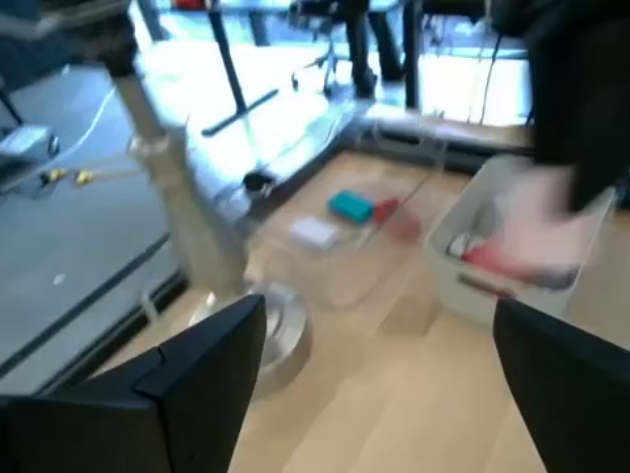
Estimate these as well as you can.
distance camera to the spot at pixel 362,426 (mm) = 370
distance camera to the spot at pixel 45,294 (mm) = 1996
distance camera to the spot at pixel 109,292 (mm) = 1938
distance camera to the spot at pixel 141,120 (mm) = 290
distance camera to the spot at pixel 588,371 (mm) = 67
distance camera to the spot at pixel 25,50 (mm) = 4281
